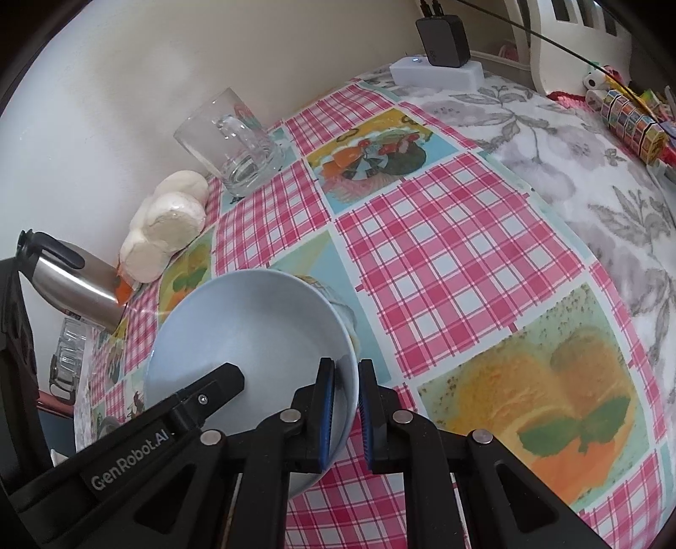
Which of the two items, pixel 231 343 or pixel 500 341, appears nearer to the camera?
pixel 500 341

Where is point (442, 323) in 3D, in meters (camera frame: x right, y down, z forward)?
(0.052, 0.013, 0.127)

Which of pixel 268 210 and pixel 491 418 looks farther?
pixel 268 210

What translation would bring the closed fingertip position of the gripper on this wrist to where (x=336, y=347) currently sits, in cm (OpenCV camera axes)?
(-0.4, -1.3, -1.0)

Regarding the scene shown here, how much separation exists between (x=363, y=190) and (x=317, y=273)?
0.075 metres

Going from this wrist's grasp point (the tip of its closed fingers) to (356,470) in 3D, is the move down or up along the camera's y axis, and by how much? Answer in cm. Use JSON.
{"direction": "down", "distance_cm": 5.5}

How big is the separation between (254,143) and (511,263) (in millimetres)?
254

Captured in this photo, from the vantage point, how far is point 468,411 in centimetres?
10.5

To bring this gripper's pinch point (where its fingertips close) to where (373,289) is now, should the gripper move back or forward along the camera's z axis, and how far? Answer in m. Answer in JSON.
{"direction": "forward", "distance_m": 0.023}

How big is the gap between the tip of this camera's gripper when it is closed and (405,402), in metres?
0.035

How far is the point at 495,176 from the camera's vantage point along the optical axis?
0.144m

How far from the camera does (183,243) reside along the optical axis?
281 mm

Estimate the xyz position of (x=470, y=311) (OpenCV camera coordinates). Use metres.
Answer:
(0.066, 0.007, 0.123)

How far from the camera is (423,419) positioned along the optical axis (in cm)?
7.4

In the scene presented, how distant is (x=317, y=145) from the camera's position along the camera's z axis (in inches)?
9.80

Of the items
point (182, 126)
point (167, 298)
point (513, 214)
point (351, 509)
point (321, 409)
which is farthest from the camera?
point (167, 298)

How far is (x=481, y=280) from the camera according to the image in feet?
0.413

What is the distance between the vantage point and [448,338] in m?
0.123

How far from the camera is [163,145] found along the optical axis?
321 millimetres

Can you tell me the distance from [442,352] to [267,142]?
26.5cm

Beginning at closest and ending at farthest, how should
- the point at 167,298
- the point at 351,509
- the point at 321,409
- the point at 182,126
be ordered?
the point at 321,409 < the point at 351,509 < the point at 182,126 < the point at 167,298

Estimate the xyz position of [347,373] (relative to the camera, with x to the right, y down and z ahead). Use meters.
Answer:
(0.002, 0.032, 0.108)

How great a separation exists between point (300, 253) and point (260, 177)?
5.39 inches

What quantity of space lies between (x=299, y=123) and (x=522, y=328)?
13.94 inches

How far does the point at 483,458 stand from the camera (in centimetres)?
5.3

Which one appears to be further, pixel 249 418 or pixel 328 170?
pixel 328 170

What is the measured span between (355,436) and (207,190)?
0.346 meters
